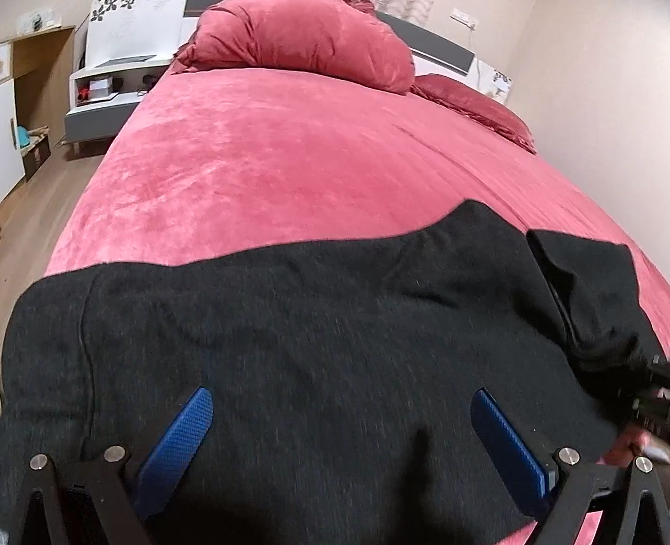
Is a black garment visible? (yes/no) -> yes
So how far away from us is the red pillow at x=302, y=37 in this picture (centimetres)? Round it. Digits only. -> 79
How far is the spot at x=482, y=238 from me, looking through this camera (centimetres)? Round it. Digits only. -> 23
